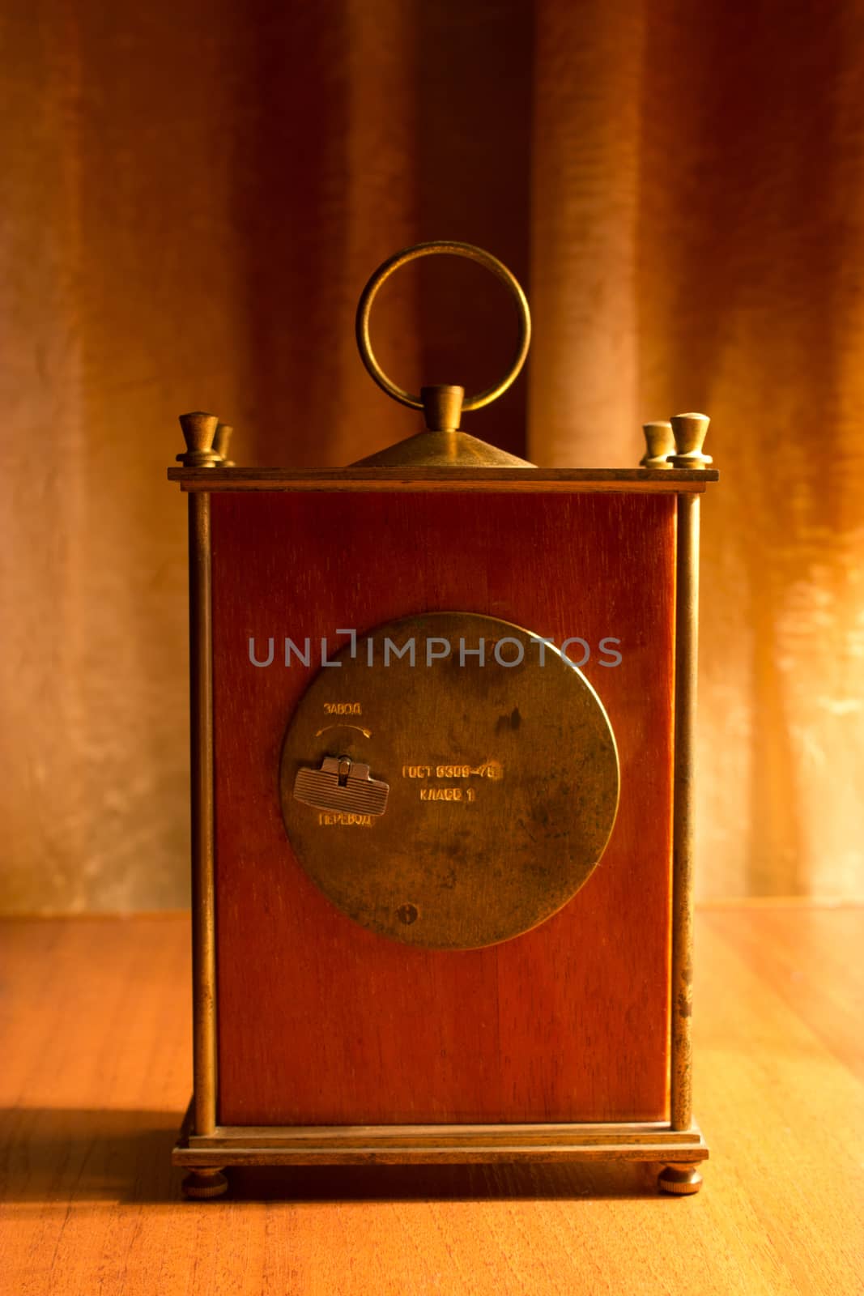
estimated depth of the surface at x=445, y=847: 416 mm.
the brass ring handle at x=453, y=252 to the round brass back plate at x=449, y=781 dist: 118 mm.
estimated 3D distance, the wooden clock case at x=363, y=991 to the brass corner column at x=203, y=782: 59 mm.
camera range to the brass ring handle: 425 mm.
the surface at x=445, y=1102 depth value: 423 mm.
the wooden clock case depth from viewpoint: 421 mm.
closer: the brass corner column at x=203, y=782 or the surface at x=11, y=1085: The brass corner column at x=203, y=782.
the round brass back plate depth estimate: 414 mm.
